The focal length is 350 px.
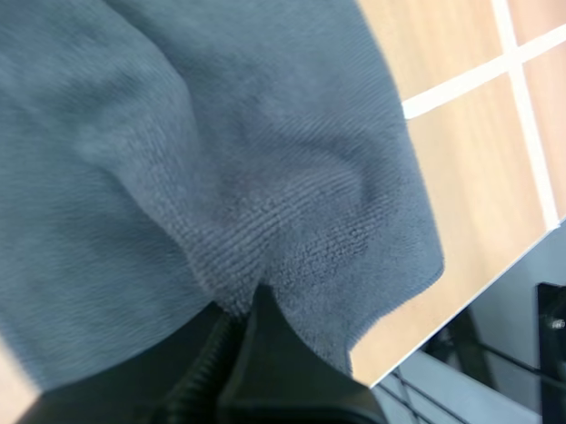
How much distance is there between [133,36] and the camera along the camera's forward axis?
0.139 metres

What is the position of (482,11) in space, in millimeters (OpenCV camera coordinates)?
(139, -140, 241)

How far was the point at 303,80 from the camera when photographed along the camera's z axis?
177 millimetres

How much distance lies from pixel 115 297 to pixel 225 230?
6.2 centimetres

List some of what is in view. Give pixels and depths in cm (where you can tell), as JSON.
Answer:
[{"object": "point", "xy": [252, 300]}, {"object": "towel", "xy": [263, 176], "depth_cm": 15.7}]

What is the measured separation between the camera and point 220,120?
161 millimetres

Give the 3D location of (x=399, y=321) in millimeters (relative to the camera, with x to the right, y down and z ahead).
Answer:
(76, 72, 229)

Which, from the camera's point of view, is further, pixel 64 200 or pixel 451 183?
pixel 451 183

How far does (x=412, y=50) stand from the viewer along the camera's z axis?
0.218 metres

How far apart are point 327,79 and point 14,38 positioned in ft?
0.431

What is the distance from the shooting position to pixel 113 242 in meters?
0.150

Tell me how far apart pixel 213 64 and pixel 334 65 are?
0.065m

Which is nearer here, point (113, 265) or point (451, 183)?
point (113, 265)

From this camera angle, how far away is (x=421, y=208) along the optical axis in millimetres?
197

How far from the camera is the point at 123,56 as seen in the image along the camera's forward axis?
13.5 cm

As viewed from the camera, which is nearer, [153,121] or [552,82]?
[153,121]

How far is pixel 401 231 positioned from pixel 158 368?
149mm

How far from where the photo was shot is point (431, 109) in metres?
0.228
